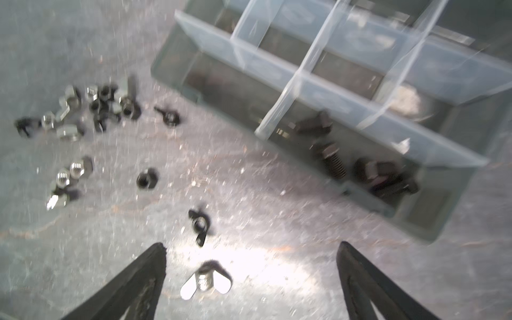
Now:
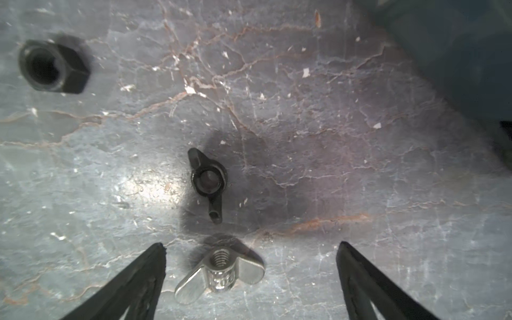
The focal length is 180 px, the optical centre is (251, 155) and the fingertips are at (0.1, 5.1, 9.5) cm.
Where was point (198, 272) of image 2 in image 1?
[191, 277]
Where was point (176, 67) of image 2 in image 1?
[188, 174]
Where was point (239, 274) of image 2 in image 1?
[213, 282]
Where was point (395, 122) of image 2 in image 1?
[292, 189]
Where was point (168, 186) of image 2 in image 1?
[182, 230]
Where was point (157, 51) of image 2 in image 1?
[182, 169]
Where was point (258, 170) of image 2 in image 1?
[224, 220]
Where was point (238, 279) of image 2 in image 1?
[214, 288]
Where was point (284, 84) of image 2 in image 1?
[233, 177]
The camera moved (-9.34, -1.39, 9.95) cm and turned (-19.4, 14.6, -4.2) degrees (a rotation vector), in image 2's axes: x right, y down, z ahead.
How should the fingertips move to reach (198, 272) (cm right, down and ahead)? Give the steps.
Same point in image 1: (191, 277)
Lens distortion: small
Corrected for the turn = (191, 277) rotated by (19.4, -14.6, 4.2) degrees = (141, 205)
Shift in y = 205 - 272 = -67 px
Pixels from centre = 205 - 155 = 50 px
Depth = (focal length * move down - pixels from centre * move ahead) / shift = (180 * (-1.39) - 50 * 9.95) / (-67) = (-250.2 - 497.5) / (-67) = -747.7 / (-67) = 11.2 cm
Right of the camera ≈ -3.3 cm
Down from the camera ≈ 6.9 cm
Offset = (right, down, depth) - fingertips = (-3.3, 6.9, 11.2) - (0.1, 5.1, 9.5) = (-3.4, 1.8, 1.7) cm
Between the fingers? no
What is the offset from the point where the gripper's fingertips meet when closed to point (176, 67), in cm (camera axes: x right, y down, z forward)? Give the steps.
Same point in image 1: (188, 174)
Lens distortion: small
Corrected for the turn = (188, 174) rotated by (19.4, -14.6, 4.2) degrees = (128, 103)
Shift in x = 128 - 176 = -48 px
Pixels from centre = 128 - 251 = -123 px
Depth = (focal length * move right - pixels from centre * move ahead) / shift = (180 * (-9.34) - (-123) * 9.95) / (-48) = (-1681.2 - (-1223.85)) / (-48) = -457.35 / (-48) = 9.5 cm
Right of the camera ≈ -4.0 cm
Down from the camera ≈ -4.4 cm
Offset = (right, down, depth) - fingertips = (-4.0, -4.4, 9.5) - (0.1, 5.1, 9.5) = (-4.1, -9.5, 0.0) cm
Between the fingers? no
